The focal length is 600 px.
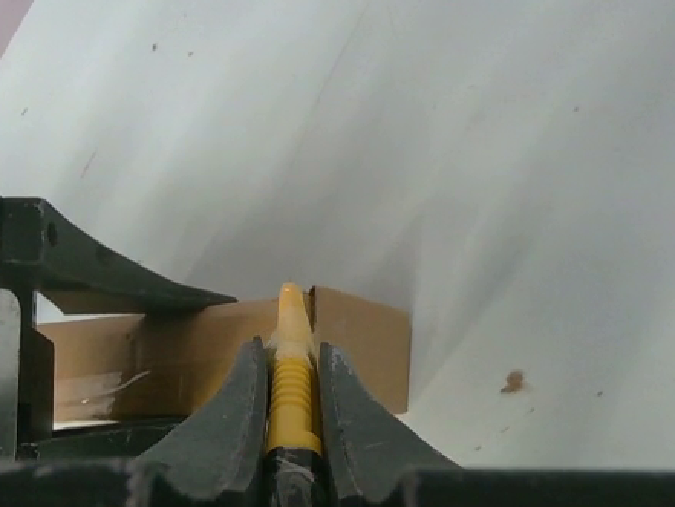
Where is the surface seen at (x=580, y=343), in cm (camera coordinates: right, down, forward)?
(10.6, 4.0, 26.6)

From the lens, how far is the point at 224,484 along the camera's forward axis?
0.213 feet

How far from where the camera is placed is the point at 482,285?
29.5 centimetres

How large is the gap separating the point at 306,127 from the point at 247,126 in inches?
1.99

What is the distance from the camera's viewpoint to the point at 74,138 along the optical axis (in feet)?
1.678

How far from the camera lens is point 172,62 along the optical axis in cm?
47.7

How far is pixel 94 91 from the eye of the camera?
0.519m

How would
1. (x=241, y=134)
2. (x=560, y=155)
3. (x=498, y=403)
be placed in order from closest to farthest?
1. (x=498, y=403)
2. (x=560, y=155)
3. (x=241, y=134)

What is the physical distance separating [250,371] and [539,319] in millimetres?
193

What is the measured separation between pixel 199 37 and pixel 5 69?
0.286 m

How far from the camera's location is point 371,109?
0.364 meters

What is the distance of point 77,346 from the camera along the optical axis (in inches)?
10.85

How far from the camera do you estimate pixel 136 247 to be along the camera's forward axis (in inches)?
16.81

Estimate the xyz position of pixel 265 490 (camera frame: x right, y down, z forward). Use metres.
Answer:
(-0.011, 0.038, 0.092)

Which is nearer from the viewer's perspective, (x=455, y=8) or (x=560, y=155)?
(x=560, y=155)

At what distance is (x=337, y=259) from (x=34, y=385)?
0.179 metres

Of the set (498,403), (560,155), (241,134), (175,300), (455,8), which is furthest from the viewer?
(241,134)

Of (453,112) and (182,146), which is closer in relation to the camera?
(453,112)

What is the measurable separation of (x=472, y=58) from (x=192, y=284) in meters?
0.217

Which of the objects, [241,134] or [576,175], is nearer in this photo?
[576,175]

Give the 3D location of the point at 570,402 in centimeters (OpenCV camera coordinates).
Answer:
(10.0, 6.4, 25.9)

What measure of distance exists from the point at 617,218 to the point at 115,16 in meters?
0.467

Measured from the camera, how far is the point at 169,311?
0.815 ft
